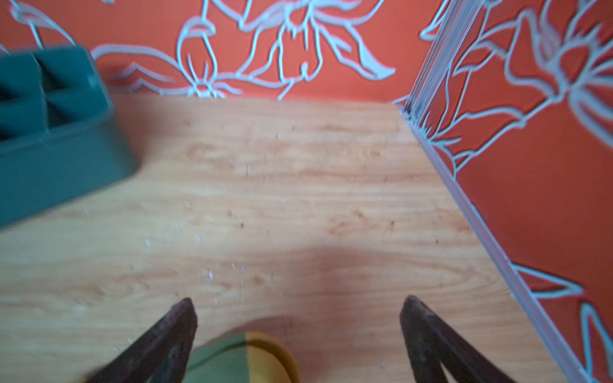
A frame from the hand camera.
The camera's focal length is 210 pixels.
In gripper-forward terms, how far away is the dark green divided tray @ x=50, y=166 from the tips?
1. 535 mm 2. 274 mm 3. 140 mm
3
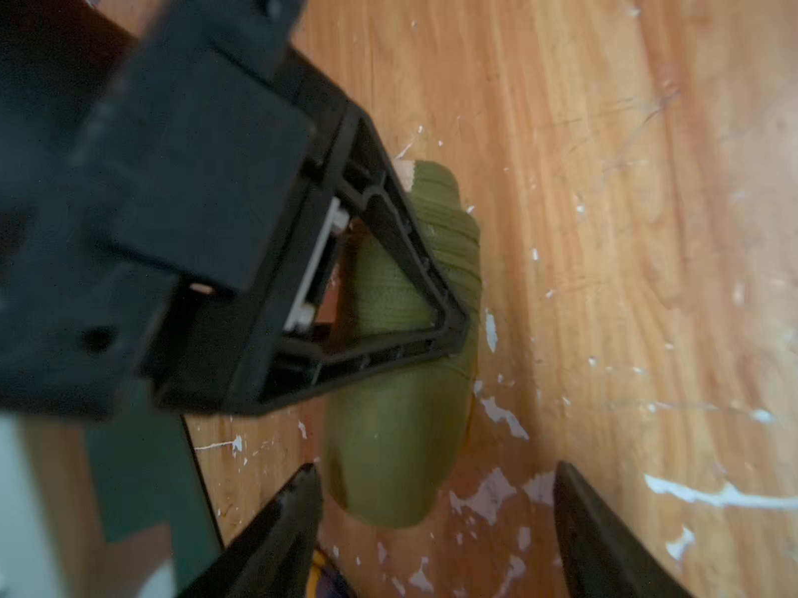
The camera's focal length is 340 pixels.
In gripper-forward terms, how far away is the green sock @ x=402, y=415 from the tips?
16 mm
